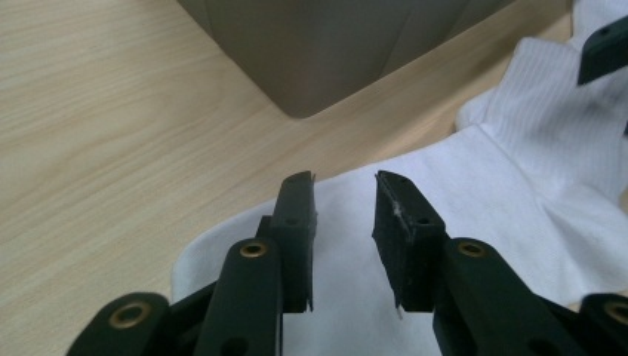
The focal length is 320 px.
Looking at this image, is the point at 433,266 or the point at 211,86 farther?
the point at 211,86

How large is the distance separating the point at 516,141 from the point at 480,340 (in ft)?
0.478

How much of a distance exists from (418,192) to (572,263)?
0.284ft

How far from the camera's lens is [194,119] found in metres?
0.155

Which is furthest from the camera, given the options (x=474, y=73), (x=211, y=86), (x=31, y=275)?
(x=474, y=73)

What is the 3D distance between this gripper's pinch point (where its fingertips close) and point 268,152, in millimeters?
54

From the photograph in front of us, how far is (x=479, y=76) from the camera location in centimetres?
19.9

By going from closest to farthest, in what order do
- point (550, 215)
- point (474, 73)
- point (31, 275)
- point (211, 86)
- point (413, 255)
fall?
point (413, 255)
point (31, 275)
point (550, 215)
point (211, 86)
point (474, 73)

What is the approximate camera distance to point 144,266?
0.402 feet

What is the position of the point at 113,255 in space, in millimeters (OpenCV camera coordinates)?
(-77, 30, 123)

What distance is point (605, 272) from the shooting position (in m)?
0.119

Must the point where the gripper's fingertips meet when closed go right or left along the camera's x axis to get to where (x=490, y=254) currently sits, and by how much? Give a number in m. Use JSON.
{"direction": "right", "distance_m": 0.028}

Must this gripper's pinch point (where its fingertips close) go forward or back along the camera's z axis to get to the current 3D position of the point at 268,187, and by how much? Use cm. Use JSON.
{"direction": "forward", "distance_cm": 3.1}

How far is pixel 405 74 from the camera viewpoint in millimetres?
189

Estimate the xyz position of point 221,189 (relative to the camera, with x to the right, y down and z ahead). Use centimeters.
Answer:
(-4.1, 0.5, 14.1)

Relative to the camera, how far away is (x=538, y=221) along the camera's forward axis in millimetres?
135

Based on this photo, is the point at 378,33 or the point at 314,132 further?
the point at 314,132

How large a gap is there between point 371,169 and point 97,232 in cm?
11.4

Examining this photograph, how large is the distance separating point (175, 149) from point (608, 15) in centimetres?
33.2

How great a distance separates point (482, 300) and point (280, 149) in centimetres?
11.4

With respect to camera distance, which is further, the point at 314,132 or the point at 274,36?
the point at 314,132

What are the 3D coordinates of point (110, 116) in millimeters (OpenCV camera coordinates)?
(-95, -29, 149)

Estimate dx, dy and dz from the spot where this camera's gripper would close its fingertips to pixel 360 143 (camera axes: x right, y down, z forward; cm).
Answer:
(1.4, -2.5, 5.0)

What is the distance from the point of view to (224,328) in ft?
0.167

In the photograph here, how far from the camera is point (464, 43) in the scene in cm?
21.2

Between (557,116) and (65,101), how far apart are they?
25.2cm

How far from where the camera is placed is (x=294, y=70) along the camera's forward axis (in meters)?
0.133
